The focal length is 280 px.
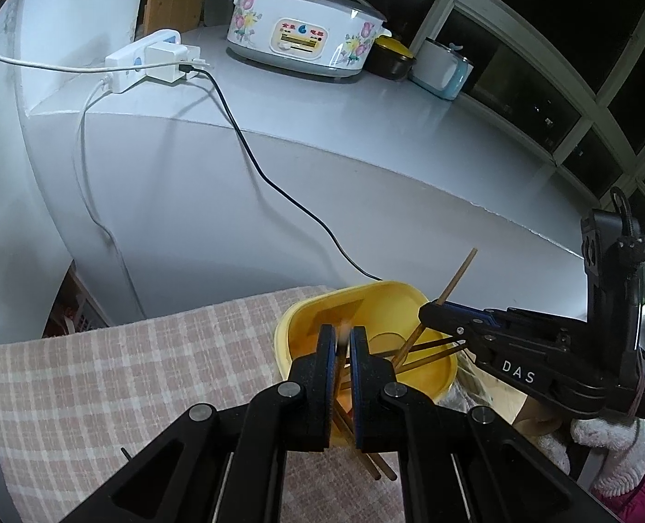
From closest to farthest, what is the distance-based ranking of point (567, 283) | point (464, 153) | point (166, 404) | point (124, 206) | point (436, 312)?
point (436, 312)
point (166, 404)
point (124, 206)
point (464, 153)
point (567, 283)

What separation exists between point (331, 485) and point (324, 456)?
3.6 centimetres

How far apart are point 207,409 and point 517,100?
1328 millimetres

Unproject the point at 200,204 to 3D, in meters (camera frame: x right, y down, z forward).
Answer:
(-0.148, -0.069, 0.317)

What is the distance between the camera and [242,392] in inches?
10.87

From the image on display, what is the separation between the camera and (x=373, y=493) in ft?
0.782

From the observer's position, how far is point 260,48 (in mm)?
329

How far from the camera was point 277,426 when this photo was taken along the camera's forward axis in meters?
0.063

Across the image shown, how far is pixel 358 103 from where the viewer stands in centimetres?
37.8

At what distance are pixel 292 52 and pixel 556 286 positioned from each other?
0.678 metres

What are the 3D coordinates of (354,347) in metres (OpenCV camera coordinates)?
(0.012, 0.033, 0.105)

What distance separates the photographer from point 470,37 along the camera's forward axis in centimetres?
66.0

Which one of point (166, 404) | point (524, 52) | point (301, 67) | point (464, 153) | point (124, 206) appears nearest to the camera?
point (166, 404)

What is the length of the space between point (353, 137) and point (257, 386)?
295 millimetres

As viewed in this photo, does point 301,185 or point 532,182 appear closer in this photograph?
point 301,185

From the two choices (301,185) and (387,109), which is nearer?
(301,185)

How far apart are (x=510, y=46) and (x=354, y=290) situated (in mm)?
1126

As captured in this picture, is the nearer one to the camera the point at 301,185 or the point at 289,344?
the point at 289,344

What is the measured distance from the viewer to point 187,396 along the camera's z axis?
0.831ft

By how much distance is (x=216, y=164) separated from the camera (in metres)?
0.274

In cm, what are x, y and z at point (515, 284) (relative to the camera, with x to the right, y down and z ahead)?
(36.4, 4.4, 44.8)

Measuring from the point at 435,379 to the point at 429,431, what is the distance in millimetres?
184

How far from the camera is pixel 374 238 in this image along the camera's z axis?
1.170 feet
